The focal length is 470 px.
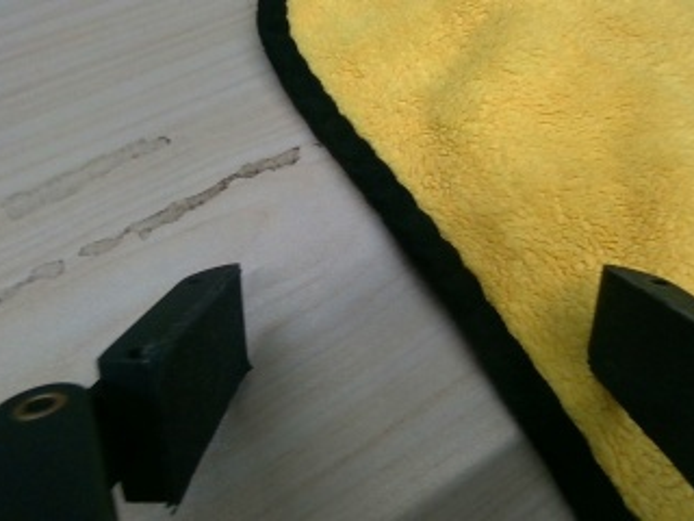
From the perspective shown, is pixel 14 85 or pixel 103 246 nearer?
pixel 103 246

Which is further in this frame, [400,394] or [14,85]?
[14,85]

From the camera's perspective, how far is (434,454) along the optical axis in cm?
9.6

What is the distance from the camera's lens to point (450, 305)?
10.9cm

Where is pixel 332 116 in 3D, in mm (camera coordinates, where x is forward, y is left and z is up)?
(134, 4, 41)

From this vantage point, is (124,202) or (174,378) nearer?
(174,378)

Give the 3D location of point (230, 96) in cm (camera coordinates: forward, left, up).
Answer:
(14.1, 3.4, 4.8)

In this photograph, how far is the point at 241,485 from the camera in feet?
0.315

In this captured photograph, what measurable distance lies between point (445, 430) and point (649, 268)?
0.064 m

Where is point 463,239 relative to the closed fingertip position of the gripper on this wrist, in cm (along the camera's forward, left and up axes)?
(0.3, -1.2, 1.3)

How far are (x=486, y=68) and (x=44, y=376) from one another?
5.59 inches

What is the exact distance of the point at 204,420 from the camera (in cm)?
7.5

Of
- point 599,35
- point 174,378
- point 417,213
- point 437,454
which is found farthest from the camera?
point 599,35

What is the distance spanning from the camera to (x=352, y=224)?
0.120 metres

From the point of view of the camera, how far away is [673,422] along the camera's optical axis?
6.9cm

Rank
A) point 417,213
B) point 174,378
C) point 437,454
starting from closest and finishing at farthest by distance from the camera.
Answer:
point 174,378 < point 437,454 < point 417,213

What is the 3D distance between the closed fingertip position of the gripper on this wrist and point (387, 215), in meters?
0.021

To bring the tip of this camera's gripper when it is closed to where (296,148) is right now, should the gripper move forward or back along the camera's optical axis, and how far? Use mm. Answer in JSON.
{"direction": "forward", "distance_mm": 18}

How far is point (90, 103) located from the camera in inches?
5.65

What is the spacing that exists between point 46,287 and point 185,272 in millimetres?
34

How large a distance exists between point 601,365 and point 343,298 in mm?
57

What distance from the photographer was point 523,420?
0.318 ft

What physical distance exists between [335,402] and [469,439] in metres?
0.029

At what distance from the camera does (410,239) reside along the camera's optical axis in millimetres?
116

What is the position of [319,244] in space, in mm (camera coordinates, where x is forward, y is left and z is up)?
(118, 6, 4)

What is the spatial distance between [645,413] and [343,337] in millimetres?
60

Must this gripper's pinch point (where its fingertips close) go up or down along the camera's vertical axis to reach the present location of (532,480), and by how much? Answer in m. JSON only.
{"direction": "down", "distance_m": 0.037}
